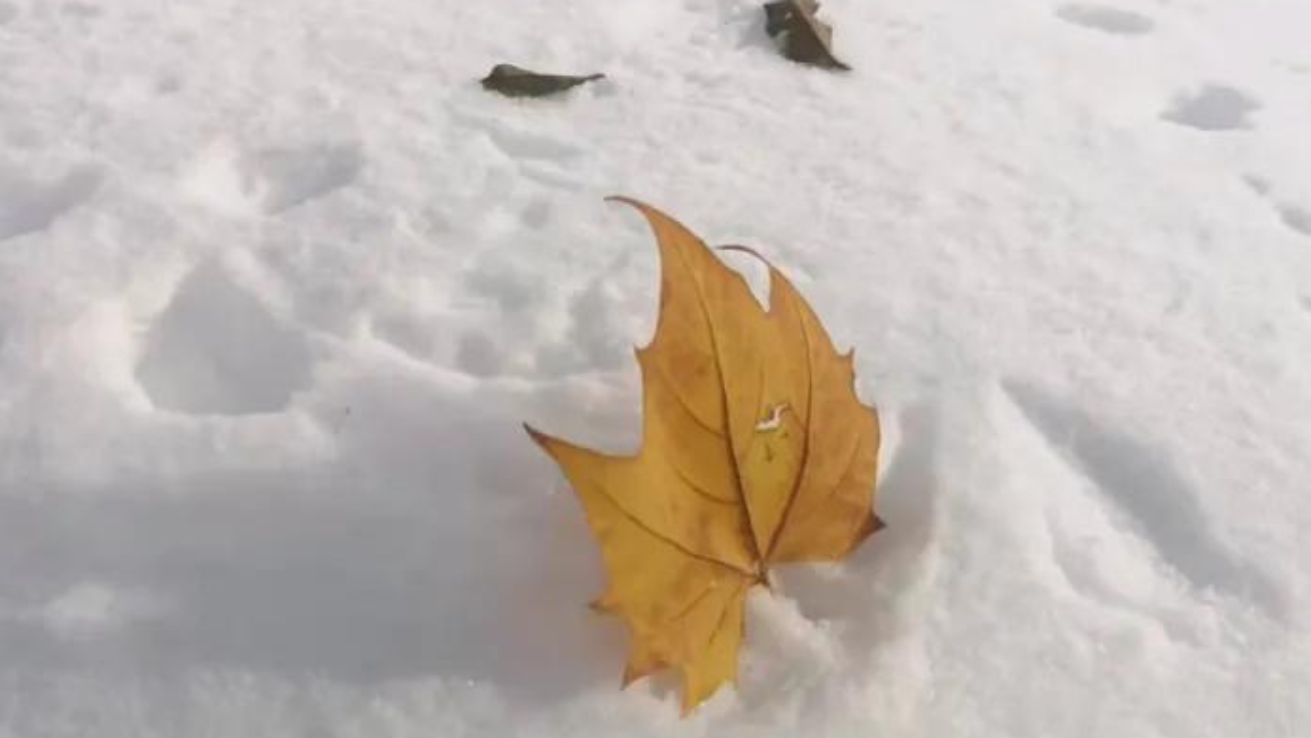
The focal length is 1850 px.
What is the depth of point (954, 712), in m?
0.37
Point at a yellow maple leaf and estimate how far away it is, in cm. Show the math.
Position in the image: (723, 462)
Endpoints: (683, 712), (755, 254)
Size in pixels = √((755 − 683)² + (712 − 254)²) = 464 px
True size ≈ 9.7 cm
Distance from the camera = focal length × true size / size in pixels = 1850 × 9.7 / 464 = 38.7 cm
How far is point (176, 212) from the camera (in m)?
0.49
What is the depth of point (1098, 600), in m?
0.39
